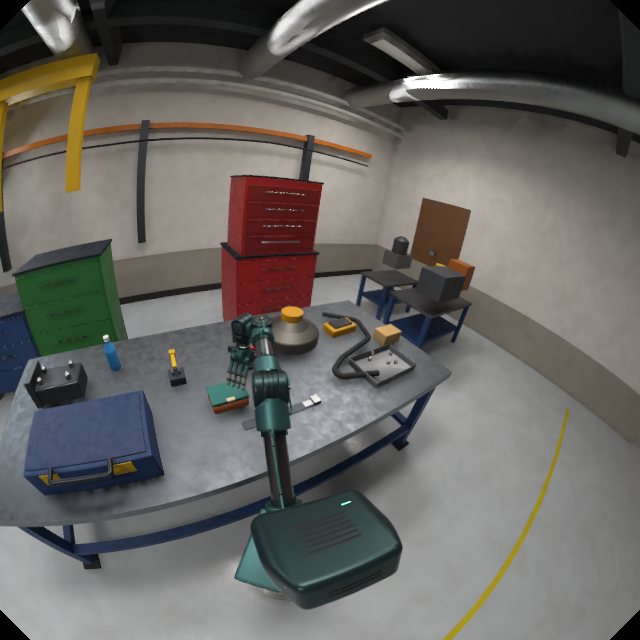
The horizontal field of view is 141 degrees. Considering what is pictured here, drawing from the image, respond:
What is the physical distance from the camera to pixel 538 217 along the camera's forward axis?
2.881 m

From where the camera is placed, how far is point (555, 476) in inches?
61.49

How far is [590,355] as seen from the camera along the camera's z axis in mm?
2443

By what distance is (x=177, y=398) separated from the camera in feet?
3.706

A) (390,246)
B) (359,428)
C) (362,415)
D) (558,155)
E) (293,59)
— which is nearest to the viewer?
(359,428)

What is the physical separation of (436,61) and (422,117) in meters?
2.120

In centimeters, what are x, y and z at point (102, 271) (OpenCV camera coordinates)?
(-186.6, -41.6, 165.6)

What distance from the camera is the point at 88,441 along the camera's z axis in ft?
2.038

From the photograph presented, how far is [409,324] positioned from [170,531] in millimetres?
3507

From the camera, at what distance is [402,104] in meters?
4.154

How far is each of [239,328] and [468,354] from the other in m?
3.714

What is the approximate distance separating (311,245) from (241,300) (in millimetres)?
975

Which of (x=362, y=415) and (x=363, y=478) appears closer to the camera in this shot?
(x=362, y=415)

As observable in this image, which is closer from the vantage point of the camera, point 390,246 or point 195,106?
point 195,106

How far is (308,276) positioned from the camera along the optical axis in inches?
117.76

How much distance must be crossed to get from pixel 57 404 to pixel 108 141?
359.6 centimetres

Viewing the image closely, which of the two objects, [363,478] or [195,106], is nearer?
[363,478]

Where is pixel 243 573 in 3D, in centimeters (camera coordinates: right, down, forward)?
(-25.6, 84.9, 54.7)

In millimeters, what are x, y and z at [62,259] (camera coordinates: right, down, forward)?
(-2189, -514, 1390)

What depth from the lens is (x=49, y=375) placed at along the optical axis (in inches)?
32.82

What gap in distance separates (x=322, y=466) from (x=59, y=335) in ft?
8.702

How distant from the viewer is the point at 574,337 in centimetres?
268.3

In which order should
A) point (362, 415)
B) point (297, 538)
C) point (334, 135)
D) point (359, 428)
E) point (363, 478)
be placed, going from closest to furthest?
1. point (297, 538)
2. point (359, 428)
3. point (362, 415)
4. point (363, 478)
5. point (334, 135)
